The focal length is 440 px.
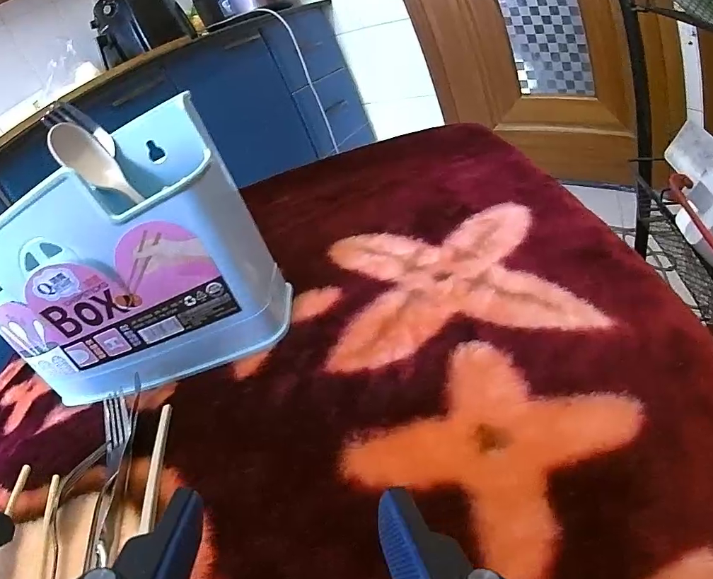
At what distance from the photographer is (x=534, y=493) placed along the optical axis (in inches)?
4.77

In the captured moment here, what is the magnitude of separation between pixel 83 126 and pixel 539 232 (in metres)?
0.276

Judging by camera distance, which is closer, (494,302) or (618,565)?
(618,565)

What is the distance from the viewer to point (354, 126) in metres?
1.510

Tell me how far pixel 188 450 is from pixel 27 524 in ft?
0.388

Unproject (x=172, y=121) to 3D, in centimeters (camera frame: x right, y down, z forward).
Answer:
(-9.6, -9.9, 21.5)

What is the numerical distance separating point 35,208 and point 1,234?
31 millimetres

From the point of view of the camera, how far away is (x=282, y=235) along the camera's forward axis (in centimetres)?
34.6

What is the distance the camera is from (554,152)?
133.6cm

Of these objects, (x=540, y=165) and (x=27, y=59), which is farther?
(x=540, y=165)

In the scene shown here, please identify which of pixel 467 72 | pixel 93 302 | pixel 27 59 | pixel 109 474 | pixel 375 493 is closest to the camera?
pixel 375 493

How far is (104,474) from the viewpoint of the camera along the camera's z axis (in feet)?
0.596

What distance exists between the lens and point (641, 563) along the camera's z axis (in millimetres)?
90

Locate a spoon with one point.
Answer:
(86, 162)

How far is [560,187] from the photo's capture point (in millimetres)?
291

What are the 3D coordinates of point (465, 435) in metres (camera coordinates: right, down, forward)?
(0.040, 0.051, 0.147)

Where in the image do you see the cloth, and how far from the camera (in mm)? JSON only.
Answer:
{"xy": [535, 336], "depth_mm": 181}

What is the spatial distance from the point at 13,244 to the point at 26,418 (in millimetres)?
177

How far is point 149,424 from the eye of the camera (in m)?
0.205
